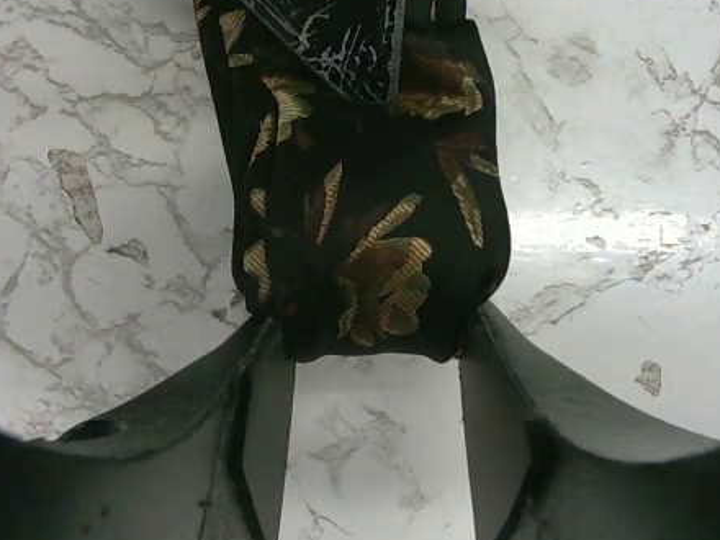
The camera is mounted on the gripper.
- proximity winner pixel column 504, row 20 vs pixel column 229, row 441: pixel column 229, row 441
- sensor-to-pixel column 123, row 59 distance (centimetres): 16.4
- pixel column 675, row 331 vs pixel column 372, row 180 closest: pixel column 372, row 180
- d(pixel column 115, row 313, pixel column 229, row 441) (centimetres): 11.7
